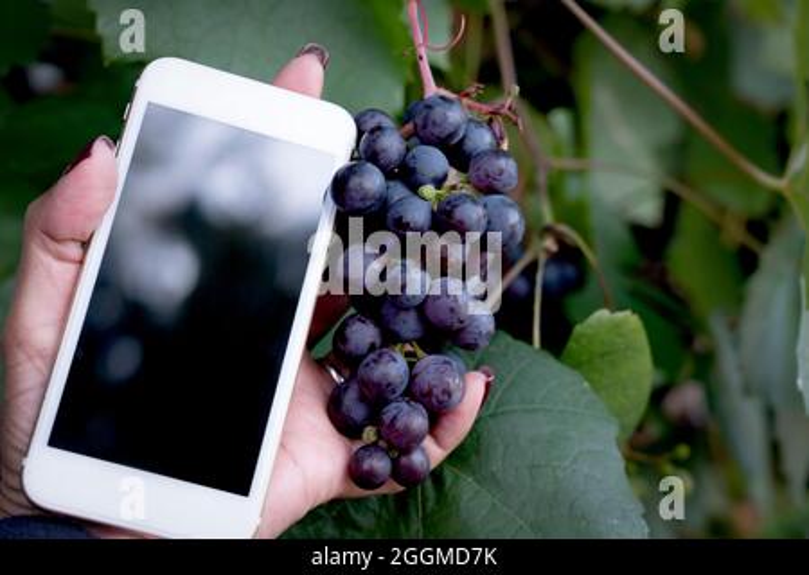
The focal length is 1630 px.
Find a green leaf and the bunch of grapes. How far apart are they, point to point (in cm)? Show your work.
Green leaf: pixel (511, 468), depth: about 54.8 cm
Bunch of grapes: pixel (425, 306), depth: about 50.1 cm
Difference across the image: about 6.2 cm
Depth difference = 54.8 - 50.1 = 4.7 cm
Distance = sqrt(difference across the image^2 + depth difference^2) = sqrt(6.2^2 + 4.7^2) = 7.8 cm
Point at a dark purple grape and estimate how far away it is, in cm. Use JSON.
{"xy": [349, 410], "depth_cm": 51.0}
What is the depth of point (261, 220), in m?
0.54
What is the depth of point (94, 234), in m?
0.52
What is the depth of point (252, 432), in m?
0.52
